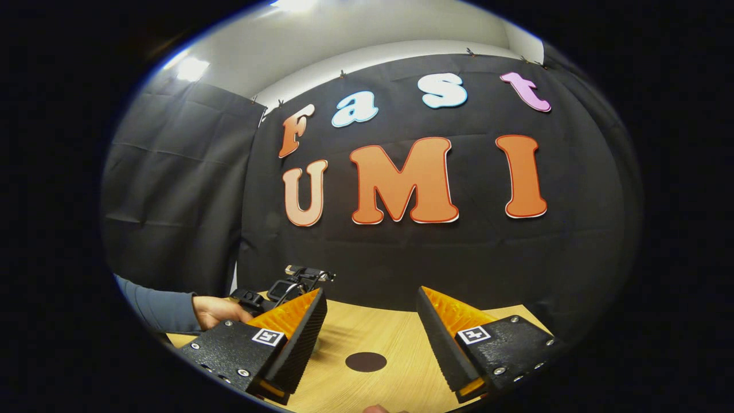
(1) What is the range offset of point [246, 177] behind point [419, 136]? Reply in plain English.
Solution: Depth difference is 44.1cm.
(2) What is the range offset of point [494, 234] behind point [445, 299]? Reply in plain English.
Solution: Depth difference is 31.6cm.
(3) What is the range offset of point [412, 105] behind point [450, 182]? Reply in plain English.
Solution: Depth difference is 7.9cm.
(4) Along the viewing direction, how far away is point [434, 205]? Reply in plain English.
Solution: Estimated at 51.1cm.
